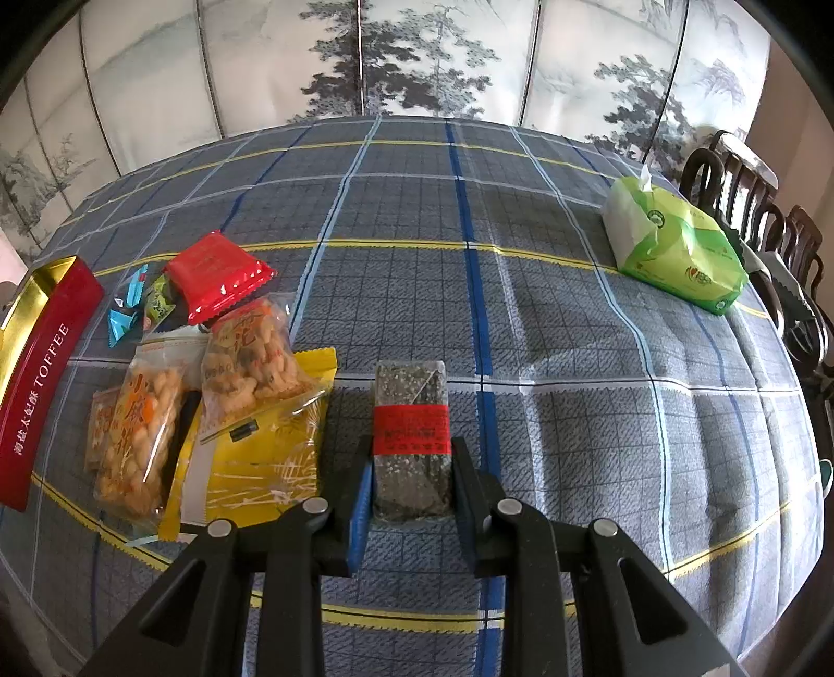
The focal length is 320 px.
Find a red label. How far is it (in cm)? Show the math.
Position in the image: (404, 428)
Edge pixels: (374, 430), (450, 429)
Size in the image = sqrt((450 - 374)**2 + (430 - 429)**2) = 76 px
True size ~ 2.6 cm
Depth = focal length * true size / size in the image = 320 * 2.6 / 76 = 10.9 cm
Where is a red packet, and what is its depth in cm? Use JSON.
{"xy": [212, 273], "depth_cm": 17.5}
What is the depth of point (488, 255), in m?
0.207
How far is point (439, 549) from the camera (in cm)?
11.3
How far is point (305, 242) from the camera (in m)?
0.213
